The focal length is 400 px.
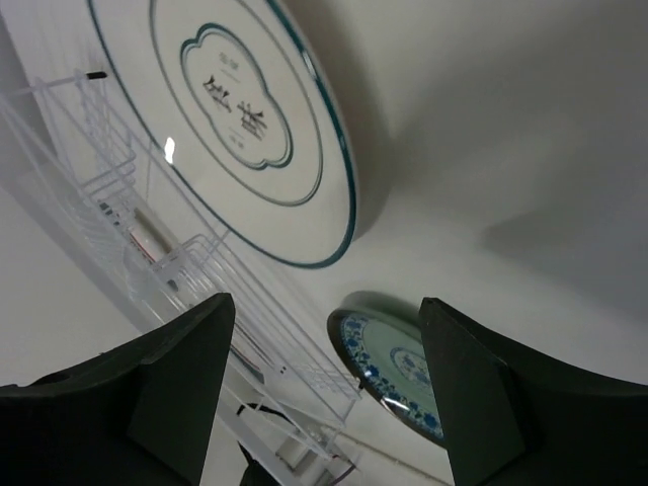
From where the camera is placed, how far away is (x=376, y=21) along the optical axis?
0.141 meters

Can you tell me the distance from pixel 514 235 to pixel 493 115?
0.050m

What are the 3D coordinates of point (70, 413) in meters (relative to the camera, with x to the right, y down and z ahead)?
(-0.038, 0.024, 0.057)

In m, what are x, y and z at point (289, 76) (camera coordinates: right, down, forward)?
(-0.020, -0.082, 0.190)

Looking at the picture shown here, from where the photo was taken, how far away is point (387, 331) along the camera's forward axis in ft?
0.928

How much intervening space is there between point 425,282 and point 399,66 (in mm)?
117

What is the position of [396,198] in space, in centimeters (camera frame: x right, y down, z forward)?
(3.1, -2.4, 19.3)

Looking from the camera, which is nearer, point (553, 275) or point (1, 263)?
point (553, 275)

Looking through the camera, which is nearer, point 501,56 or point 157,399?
point 157,399

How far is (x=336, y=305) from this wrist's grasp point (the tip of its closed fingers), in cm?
17.4

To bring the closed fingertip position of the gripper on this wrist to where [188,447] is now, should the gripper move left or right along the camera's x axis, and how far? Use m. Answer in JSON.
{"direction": "left", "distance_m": 0.035}

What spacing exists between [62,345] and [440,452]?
0.848 m

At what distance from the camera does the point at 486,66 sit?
4.91 inches

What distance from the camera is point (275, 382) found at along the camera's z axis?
725 mm

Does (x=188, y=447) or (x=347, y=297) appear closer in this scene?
(x=188, y=447)

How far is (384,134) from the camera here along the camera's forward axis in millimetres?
172

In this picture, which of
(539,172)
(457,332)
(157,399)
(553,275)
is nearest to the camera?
(157,399)

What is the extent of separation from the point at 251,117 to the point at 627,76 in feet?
0.600

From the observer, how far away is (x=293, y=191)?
10.00 inches

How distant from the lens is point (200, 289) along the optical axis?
0.648 m

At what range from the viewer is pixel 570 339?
17.4 centimetres

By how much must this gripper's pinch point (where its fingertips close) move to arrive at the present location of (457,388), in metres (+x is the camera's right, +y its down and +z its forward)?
(0.037, 0.016, -0.042)

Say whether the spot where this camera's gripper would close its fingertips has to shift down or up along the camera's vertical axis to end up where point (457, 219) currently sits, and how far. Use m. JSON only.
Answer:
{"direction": "up", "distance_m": 0.034}

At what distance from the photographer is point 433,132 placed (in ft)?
0.505

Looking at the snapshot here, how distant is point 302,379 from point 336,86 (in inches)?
18.45

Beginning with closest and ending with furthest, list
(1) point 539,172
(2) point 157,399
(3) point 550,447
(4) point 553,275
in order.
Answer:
(3) point 550,447, (2) point 157,399, (1) point 539,172, (4) point 553,275

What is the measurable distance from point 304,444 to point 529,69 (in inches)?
29.51
